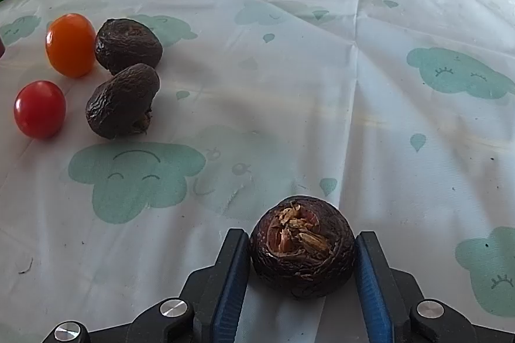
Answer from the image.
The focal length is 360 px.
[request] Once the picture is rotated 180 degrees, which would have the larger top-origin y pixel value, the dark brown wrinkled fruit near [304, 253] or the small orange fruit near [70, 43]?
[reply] The small orange fruit
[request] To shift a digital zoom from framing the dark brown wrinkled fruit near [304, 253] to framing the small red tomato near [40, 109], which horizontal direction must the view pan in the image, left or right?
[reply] Left
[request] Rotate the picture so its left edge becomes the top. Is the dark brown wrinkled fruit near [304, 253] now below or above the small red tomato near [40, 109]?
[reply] Below
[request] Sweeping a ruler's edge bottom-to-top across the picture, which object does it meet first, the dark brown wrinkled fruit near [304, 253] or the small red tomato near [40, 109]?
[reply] The dark brown wrinkled fruit
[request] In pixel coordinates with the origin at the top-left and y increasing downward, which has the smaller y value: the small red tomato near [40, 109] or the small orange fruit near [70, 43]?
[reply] The small orange fruit
